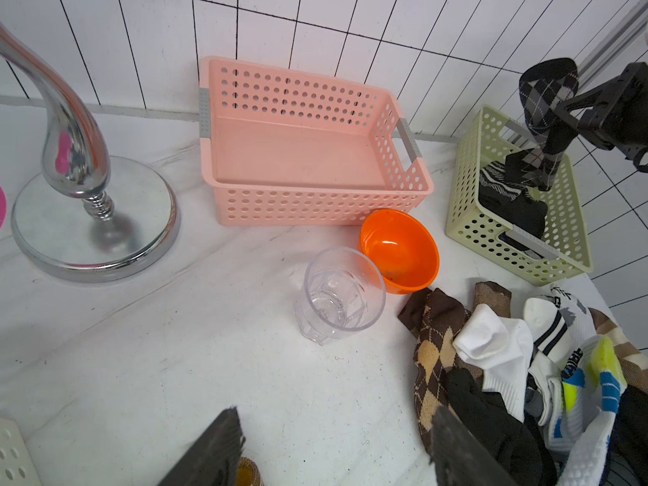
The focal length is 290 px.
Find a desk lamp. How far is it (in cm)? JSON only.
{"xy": [79, 155], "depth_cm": 24.3}
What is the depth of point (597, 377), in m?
0.335
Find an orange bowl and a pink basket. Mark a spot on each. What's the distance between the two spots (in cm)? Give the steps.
Orange bowl: pixel (399, 250), depth: about 40.5 cm
Pink basket: pixel (318, 204), depth: about 36.1 cm
Gap in the image plane: about 12.4 cm
Depth gap = 40.5 - 36.1 = 4.4 cm
Distance = sqrt(gap in the image plane^2 + depth gap^2) = sqrt(12.4^2 + 4.4^2) = 13.2 cm
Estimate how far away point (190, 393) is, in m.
0.273
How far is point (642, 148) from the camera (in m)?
0.316
